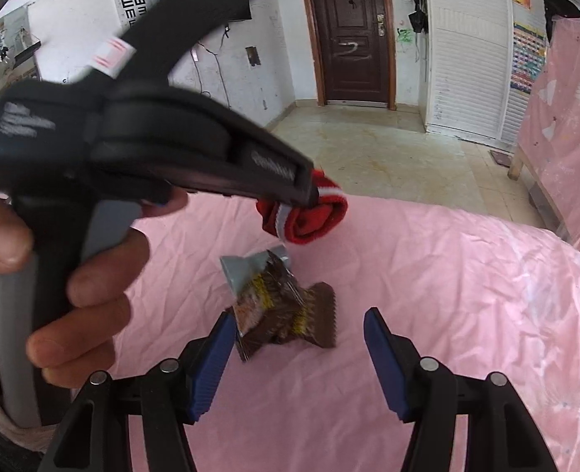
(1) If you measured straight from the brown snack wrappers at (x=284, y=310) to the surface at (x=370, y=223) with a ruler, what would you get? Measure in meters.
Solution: Roughly 0.114m in a straight line.
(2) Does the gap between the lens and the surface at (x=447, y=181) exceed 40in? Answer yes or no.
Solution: yes
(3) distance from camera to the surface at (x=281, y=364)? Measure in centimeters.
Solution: It's 13.9cm away.
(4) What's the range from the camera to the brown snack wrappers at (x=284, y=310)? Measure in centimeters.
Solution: About 13.7cm.
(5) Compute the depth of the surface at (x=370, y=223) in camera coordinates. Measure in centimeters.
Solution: It's roughly 20.8cm from the lens.
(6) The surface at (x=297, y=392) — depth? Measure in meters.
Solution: About 0.125m from the camera.
